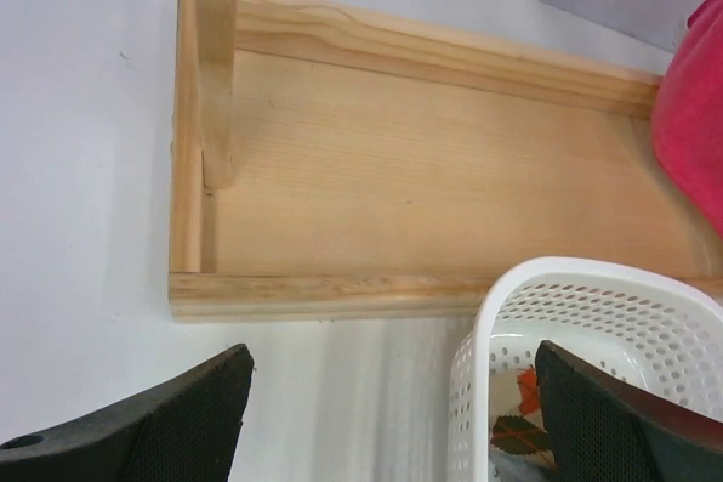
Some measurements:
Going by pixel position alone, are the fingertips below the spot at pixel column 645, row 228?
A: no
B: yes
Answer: B
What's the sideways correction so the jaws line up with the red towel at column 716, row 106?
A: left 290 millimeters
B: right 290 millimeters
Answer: B
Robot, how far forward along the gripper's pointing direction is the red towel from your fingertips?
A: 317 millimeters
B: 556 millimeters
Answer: A
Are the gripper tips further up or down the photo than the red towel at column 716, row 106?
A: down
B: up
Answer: A
